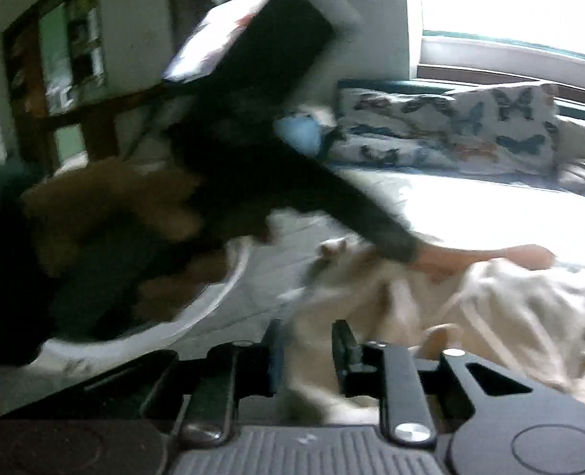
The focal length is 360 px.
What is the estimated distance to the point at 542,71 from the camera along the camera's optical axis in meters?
1.81

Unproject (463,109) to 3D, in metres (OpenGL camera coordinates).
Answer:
(0.814, 0.619, -1.497)

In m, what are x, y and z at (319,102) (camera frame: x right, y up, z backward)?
(0.155, 0.807, -2.036)

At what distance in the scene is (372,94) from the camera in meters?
1.71

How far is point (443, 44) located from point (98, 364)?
259.5 centimetres

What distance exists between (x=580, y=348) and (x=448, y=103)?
5.346 ft

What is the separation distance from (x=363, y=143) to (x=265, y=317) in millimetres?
1460

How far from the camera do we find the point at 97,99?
7.882 ft

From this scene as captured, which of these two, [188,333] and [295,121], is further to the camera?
[295,121]

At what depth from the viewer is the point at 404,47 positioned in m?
1.70

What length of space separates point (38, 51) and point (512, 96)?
4.72 meters

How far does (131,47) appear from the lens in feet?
7.61

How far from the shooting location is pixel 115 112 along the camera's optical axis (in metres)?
2.21

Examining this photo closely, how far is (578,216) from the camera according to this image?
38.5 cm

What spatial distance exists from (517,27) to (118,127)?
10.625 ft

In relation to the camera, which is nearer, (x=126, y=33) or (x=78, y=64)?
(x=126, y=33)

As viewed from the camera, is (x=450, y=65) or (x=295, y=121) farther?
(x=450, y=65)

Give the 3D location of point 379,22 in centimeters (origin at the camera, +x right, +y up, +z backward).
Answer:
(46.7, 119.3, -168.2)

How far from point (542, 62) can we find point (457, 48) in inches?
24.60

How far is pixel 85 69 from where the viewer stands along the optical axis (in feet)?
8.96

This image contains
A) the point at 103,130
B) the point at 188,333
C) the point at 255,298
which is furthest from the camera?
the point at 103,130

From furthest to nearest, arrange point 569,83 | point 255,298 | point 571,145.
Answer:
point 569,83
point 571,145
point 255,298

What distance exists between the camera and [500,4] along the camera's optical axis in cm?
180.9
